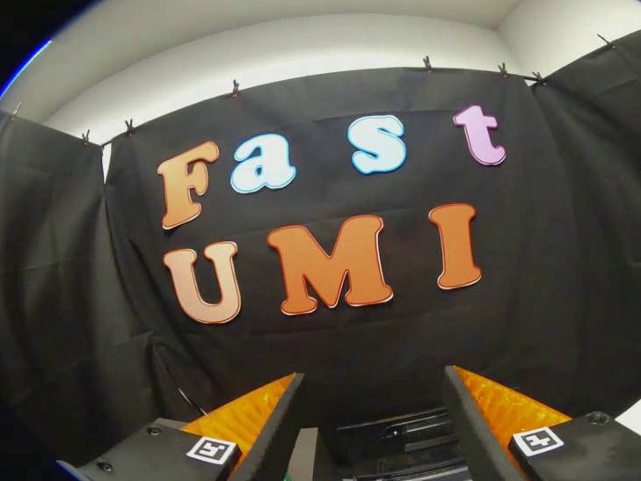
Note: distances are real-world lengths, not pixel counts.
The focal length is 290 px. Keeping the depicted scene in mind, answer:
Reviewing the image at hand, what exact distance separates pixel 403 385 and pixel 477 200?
2.650 ft

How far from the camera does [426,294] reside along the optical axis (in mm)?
880

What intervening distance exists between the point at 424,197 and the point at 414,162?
0.148 meters

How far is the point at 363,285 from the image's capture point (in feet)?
2.982

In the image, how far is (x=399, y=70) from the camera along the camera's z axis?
3.165 feet

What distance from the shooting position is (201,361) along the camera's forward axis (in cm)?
102.4

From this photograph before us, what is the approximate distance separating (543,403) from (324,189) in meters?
1.376

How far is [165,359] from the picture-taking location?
101.3 cm

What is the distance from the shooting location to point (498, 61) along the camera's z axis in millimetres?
993

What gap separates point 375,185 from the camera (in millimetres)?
924

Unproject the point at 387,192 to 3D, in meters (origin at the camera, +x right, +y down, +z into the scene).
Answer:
(0.214, -0.185, 0.917)

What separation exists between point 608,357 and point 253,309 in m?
1.466

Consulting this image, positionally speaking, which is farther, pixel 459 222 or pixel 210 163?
pixel 210 163

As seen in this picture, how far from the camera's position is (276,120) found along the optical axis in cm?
99.6

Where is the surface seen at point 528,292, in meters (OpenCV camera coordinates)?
(0.734, 0.206, 0.821)

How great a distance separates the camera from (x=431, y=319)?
0.874m

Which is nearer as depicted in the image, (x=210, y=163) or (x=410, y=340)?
(x=410, y=340)

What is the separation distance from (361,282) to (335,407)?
579 mm

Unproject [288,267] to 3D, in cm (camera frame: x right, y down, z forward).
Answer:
(-10.6, 10.1, 94.2)

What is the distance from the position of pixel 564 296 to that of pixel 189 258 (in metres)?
1.434
